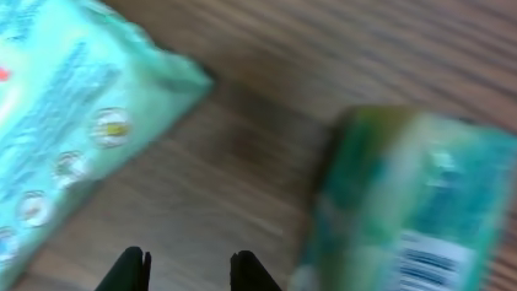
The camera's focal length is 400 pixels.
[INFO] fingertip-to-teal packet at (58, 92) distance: 7.0 cm
